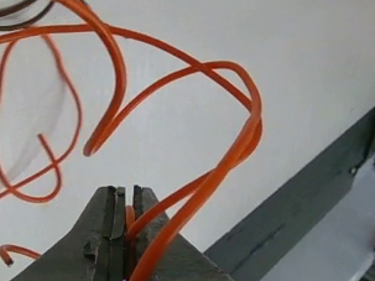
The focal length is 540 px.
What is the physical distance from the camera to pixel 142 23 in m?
0.226

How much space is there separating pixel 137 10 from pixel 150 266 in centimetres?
15.2

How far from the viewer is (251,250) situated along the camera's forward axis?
1.610 feet

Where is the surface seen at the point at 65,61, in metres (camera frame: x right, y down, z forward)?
(-0.047, -0.030, 0.200)

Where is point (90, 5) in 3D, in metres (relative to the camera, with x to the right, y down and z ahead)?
(-0.036, -0.050, 0.198)

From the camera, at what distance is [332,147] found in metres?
0.537

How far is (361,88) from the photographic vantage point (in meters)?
0.518

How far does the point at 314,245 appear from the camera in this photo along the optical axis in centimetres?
67.9

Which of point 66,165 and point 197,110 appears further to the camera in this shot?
point 197,110

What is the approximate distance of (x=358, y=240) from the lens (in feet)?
2.904

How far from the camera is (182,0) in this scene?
240 mm

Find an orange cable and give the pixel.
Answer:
(120, 86)

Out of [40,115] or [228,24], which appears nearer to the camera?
[40,115]

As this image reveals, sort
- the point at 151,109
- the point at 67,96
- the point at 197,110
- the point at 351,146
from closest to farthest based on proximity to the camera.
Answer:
1. the point at 67,96
2. the point at 151,109
3. the point at 197,110
4. the point at 351,146

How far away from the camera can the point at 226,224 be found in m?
0.411

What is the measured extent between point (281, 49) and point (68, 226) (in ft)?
0.579

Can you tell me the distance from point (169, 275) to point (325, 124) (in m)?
0.420

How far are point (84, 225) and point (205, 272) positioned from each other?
0.033 meters
